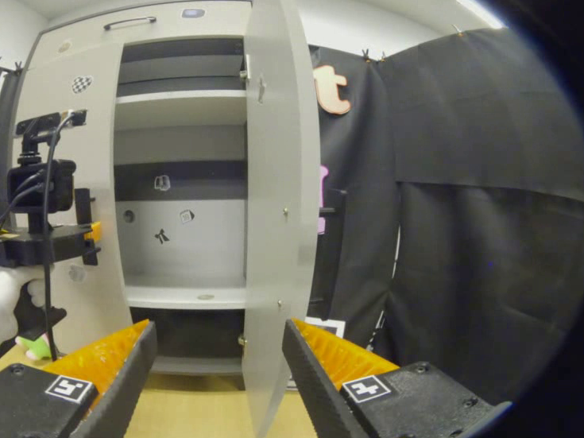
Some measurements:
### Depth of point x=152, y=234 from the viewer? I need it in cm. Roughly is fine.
~64 cm

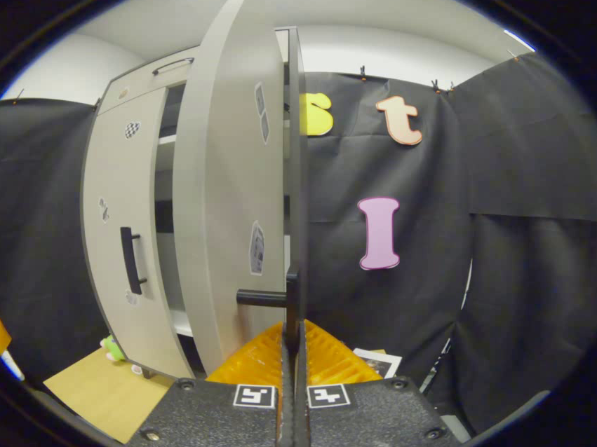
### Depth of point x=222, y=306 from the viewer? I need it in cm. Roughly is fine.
~9 cm

